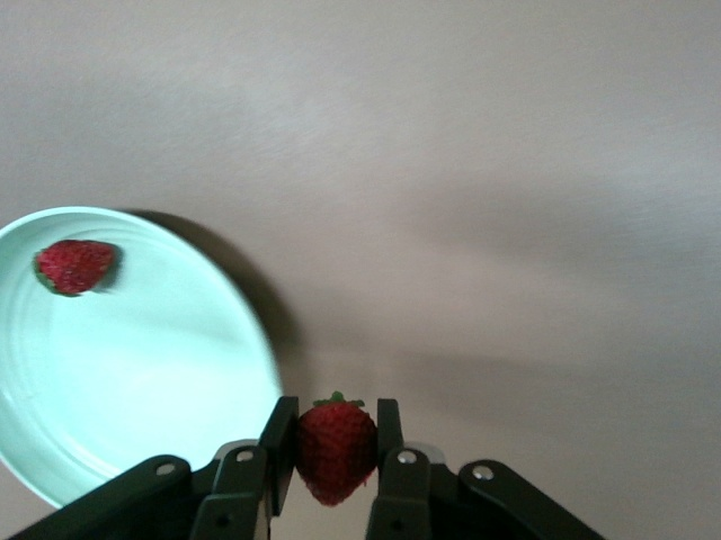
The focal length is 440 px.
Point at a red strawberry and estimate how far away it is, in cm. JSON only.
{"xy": [336, 460], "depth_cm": 14.1}
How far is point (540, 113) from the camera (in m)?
0.195
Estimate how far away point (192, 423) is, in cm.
25.8
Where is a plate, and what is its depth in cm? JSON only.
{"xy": [153, 365], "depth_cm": 25.5}
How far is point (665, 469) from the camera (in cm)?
22.6
